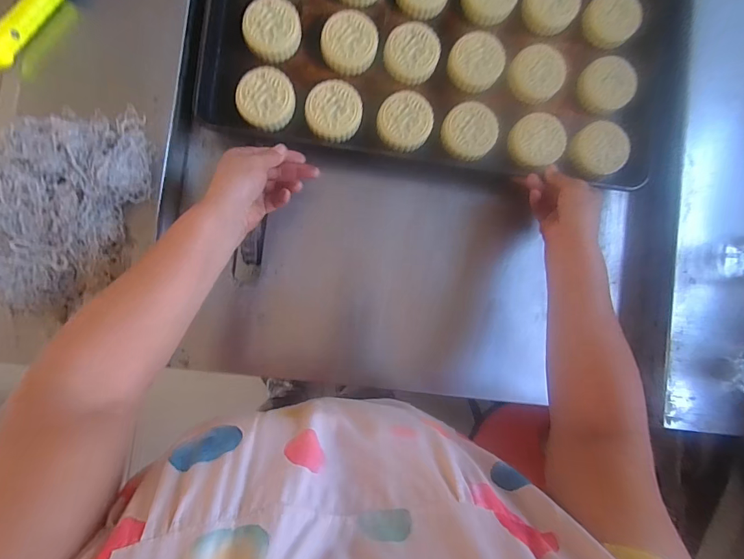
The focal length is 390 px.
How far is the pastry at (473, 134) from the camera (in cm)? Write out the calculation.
Edge pixels: (469, 101), (469, 161)
Actual size ≈ 8.0 cm
Size in pixels = 161 - 101 = 60 px
Depth = focal length × actual size / size in pixels = 390 × 8.0 / 60 = 52.0 cm
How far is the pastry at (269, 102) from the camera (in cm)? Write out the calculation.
Edge pixels: (265, 65), (265, 131)
Actual size ≈ 8.4 cm
Size in pixels = 131 - 65 = 66 px
Depth = focal length × actual size / size in pixels = 390 × 8.4 / 66 = 49.6 cm
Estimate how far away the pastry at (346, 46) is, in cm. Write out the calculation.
Edge pixels: (349, 9), (349, 76)
Actual size ≈ 8.7 cm
Size in pixels = 76 - 9 = 67 px
Depth = focal length × actual size / size in pixels = 390 × 8.7 / 67 = 50.6 cm
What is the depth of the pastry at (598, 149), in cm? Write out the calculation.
Edge pixels: (567, 150), (630, 149)
Actual size ≈ 8.5 cm
Size in pixels = √((630 - 567)² + (150 - 149)²) = 63 px
Depth = focal length × actual size / size in pixels = 390 × 8.5 / 63 = 52.6 cm
